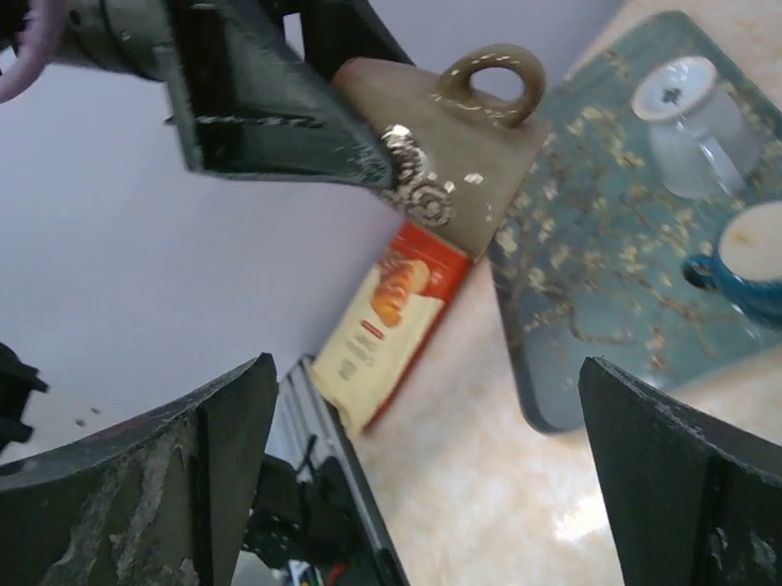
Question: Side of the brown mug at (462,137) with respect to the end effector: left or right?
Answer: Right.

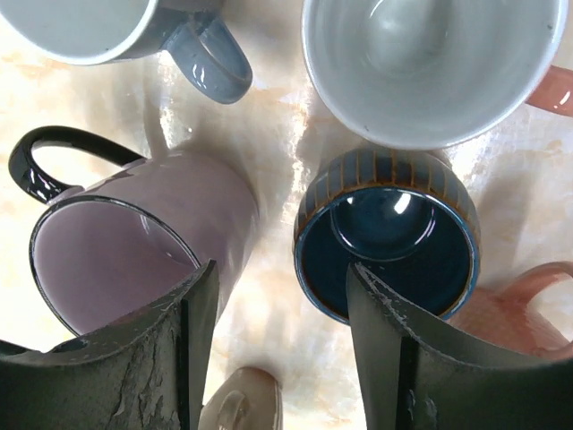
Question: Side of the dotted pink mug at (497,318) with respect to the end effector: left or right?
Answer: Right.

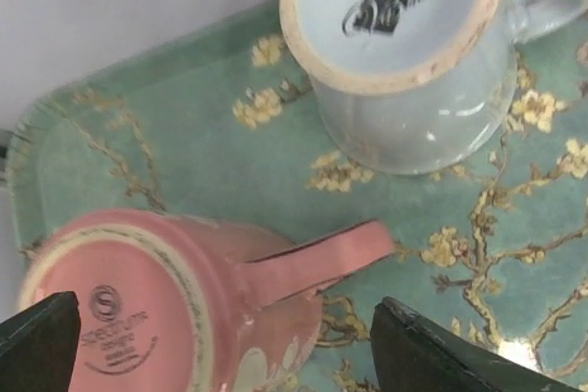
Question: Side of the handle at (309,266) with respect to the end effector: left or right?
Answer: Right.

